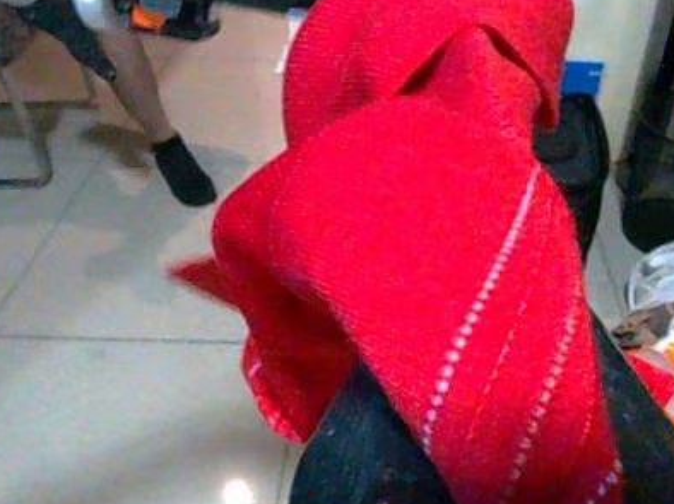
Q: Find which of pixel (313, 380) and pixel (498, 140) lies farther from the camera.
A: pixel (313, 380)
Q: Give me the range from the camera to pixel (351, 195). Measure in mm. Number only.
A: 66
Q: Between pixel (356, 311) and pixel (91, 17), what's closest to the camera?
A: pixel (356, 311)
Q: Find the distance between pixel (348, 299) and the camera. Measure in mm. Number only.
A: 62
